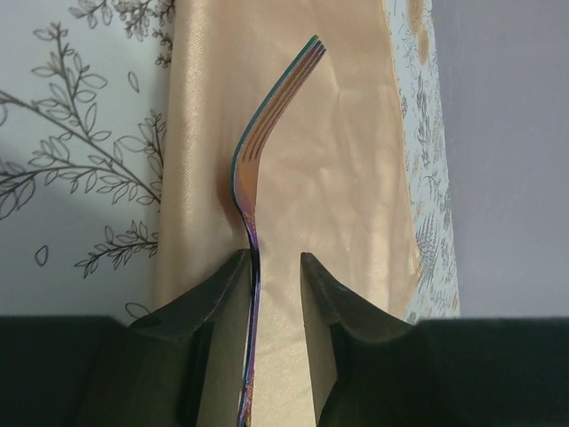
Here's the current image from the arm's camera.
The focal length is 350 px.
Prompt: Is the napkin seen at 347,222 within 0.049 metres of the gripper's line of approach? Answer yes or no.
Response: no

Prompt: From the camera, how far is the napkin seen at 347,222? Use a full sentence.
Response: From the viewpoint of this photo, the napkin seen at 347,222 is 0.233 metres away.

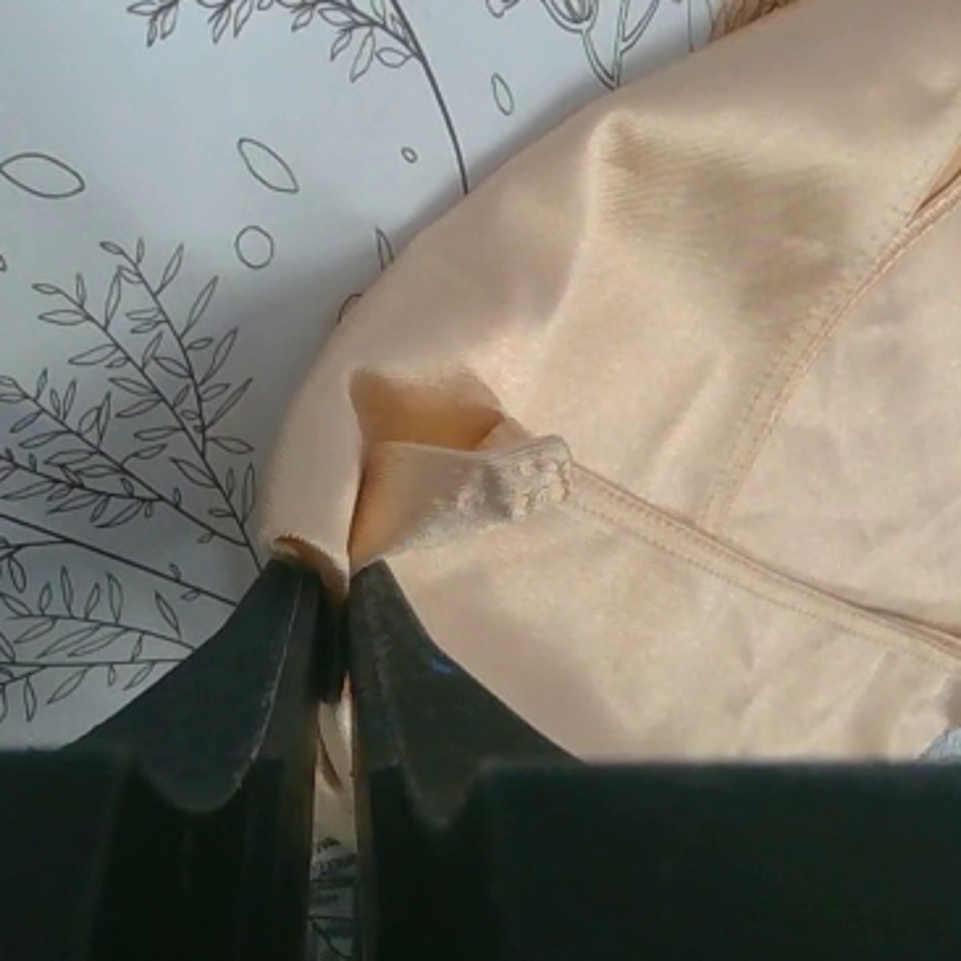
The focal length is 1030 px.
Prompt: From the camera, how far is the napkin seen at 757,389? Use a full sentence.
Response: From the viewpoint of this photo, the napkin seen at 757,389 is 0.214 metres away.

